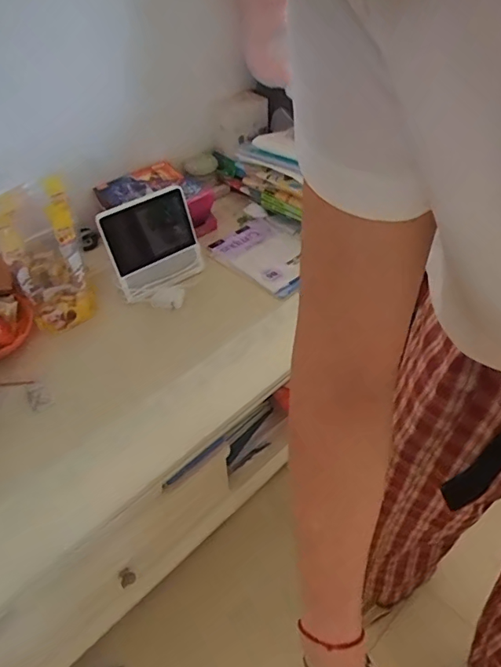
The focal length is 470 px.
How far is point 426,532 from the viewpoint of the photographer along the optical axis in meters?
0.67

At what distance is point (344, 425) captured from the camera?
0.32 metres

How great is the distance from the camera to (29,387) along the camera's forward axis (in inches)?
35.36

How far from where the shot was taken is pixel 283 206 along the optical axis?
1258mm

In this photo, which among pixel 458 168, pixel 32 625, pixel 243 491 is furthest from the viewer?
pixel 243 491

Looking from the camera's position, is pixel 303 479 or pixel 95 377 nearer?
pixel 303 479

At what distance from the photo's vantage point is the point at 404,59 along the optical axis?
0.18m

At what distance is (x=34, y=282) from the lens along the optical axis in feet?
3.21

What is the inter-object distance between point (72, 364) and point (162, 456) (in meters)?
0.29

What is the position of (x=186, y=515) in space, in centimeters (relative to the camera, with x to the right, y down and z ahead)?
(-13.4, 38.2, 98.8)

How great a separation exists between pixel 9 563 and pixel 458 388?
25.89 inches

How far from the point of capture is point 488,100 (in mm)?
180

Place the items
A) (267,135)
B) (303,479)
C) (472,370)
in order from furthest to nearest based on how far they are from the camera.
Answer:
1. (267,135)
2. (472,370)
3. (303,479)

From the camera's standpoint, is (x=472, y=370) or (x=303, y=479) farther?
(x=472, y=370)

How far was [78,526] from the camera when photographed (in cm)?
72.2

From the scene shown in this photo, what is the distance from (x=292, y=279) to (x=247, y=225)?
0.885ft

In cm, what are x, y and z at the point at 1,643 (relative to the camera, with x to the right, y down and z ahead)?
(-39.6, 49.5, 75.2)

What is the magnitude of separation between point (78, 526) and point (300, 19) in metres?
0.73

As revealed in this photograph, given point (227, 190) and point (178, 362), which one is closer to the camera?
point (178, 362)

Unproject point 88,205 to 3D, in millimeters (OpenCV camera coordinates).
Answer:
(-438, -347, 1275)

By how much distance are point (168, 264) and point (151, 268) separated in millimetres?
46

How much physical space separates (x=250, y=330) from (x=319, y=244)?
740 mm

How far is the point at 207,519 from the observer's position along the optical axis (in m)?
1.05
